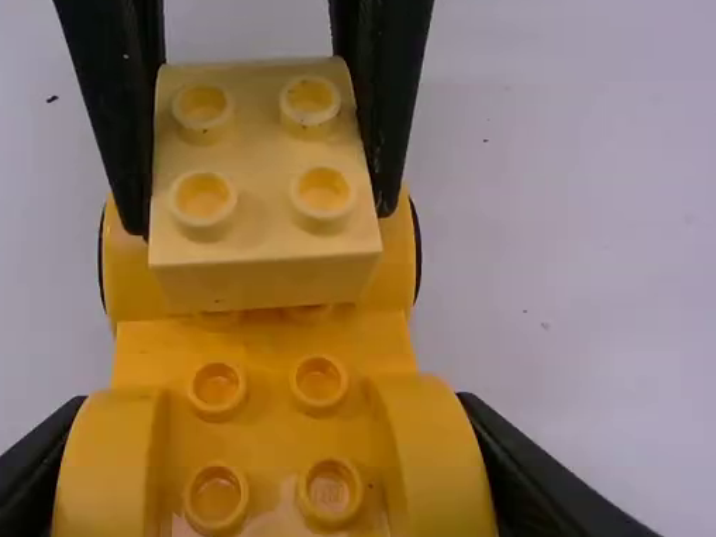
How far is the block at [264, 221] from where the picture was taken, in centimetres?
Maybe 8.1 cm.

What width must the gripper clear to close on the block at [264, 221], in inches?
About 1.3 in.

